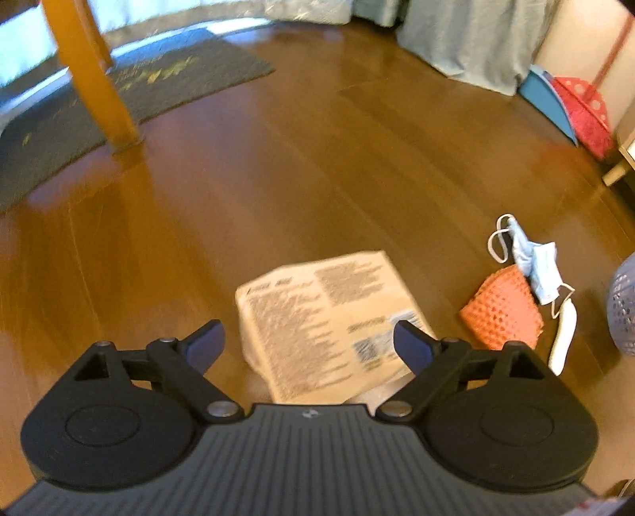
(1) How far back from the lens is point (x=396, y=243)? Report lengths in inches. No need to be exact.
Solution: 12 in
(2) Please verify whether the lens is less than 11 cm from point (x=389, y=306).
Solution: No
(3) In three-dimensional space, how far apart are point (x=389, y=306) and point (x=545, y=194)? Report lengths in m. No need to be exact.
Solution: 0.43 m
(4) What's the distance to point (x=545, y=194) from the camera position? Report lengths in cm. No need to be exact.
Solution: 40 cm
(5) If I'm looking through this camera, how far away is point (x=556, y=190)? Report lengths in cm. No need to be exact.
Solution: 42 cm
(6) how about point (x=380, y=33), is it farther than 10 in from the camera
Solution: Yes
